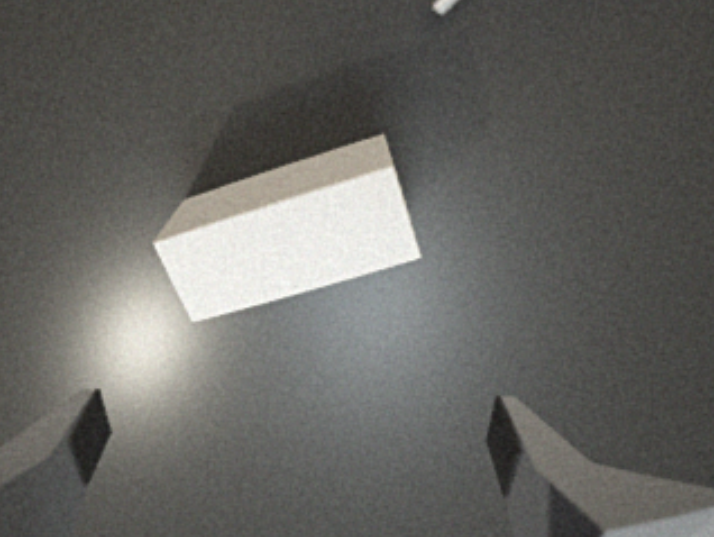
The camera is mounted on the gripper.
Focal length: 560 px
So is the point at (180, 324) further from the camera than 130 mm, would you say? Yes.
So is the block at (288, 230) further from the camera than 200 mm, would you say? No.
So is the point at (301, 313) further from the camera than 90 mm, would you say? Yes.
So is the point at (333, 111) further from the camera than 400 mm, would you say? No.
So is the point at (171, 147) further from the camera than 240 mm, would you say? No.
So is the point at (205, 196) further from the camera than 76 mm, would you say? Yes.
